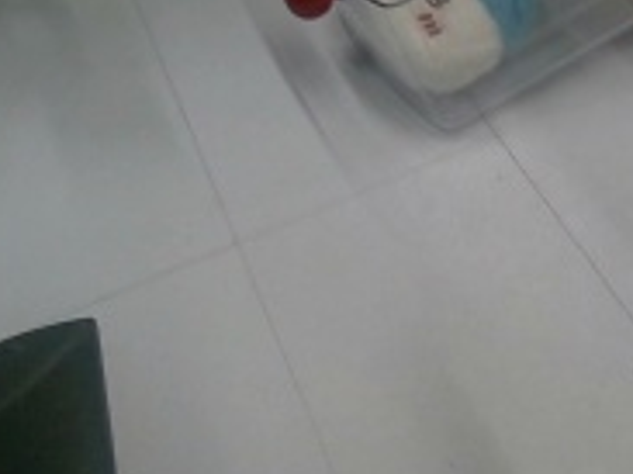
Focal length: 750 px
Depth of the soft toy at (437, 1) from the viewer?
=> 0.24 meters
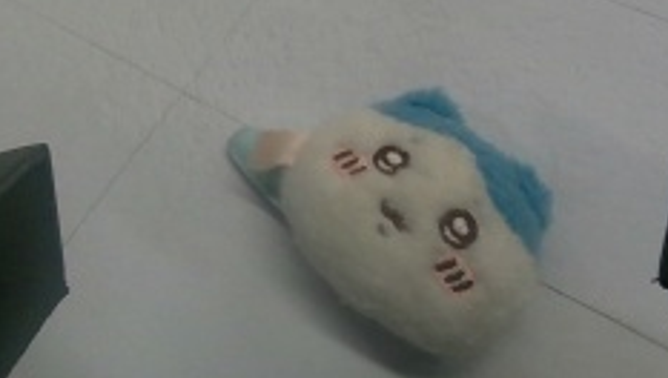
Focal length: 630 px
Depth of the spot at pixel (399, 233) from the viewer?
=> 0.14 meters
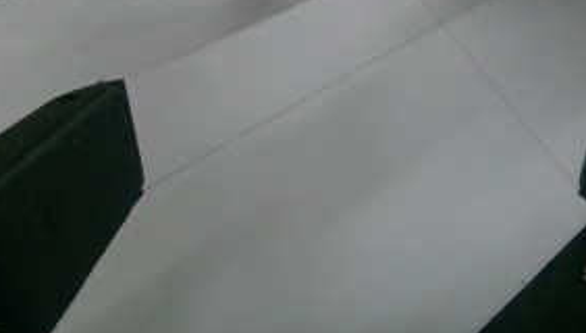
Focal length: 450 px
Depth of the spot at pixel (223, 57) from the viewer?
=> 0.18 meters
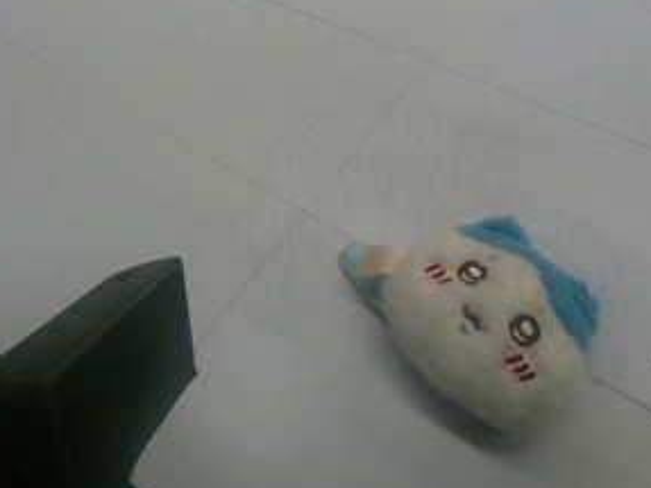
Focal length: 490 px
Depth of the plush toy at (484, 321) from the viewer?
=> 0.13 meters
